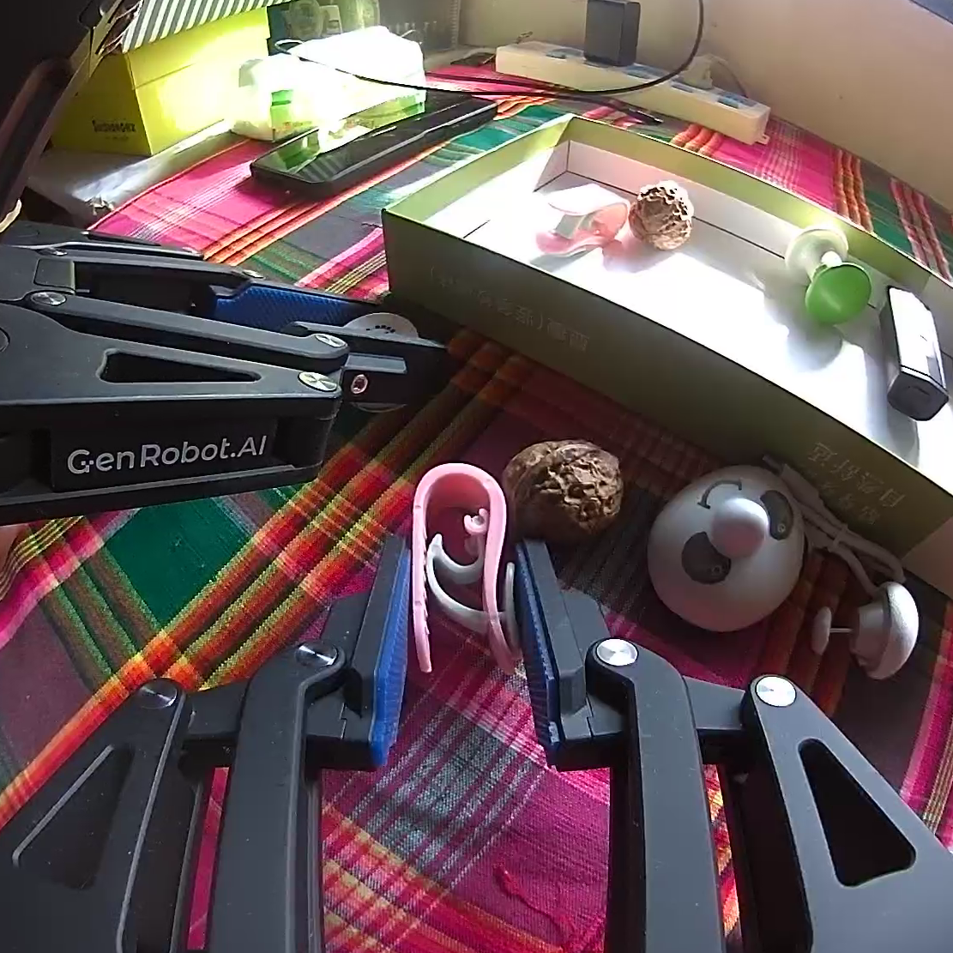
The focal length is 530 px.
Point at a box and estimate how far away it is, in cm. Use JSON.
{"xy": [164, 87], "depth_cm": 30.3}
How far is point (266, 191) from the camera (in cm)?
26.4
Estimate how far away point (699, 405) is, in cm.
13.8
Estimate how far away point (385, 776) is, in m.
0.096
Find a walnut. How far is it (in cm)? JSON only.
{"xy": [564, 489], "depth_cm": 11.9}
